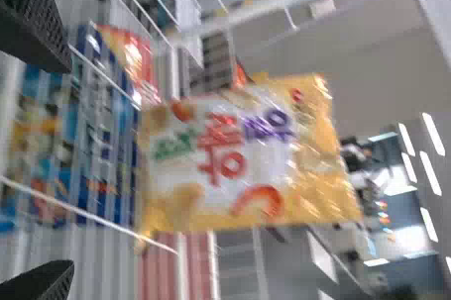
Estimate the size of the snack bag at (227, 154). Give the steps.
True size ≈ 20.3 cm
Edge pixels: (146, 160), (338, 147)
Size in pixels = √((338 − 146)² + (160 − 147)²) = 192 px
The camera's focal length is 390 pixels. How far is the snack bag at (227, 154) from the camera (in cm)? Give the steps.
Distance = focal length × true size / size in pixels = 390 × 20.3 / 192 = 41.2 cm
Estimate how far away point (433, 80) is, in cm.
202.5
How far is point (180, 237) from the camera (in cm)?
46.5
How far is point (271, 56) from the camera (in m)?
1.983
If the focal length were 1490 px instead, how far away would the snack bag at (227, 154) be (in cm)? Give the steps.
Distance = focal length × true size / size in pixels = 1490 × 20.3 / 192 = 157.5 cm
